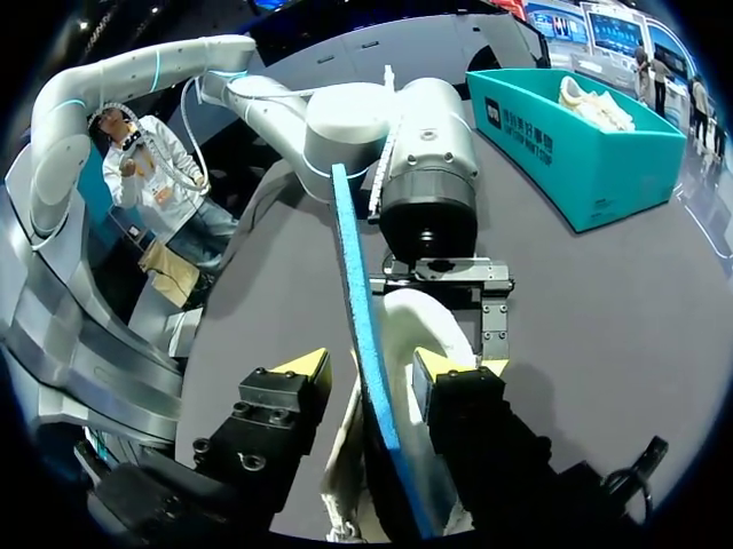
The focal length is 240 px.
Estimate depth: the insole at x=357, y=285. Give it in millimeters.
92 millimeters
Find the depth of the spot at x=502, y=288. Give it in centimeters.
16.2 centimeters
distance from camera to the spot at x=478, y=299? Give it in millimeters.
230 millimeters
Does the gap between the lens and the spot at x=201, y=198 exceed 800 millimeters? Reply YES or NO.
YES
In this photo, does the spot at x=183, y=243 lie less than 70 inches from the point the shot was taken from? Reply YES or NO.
YES
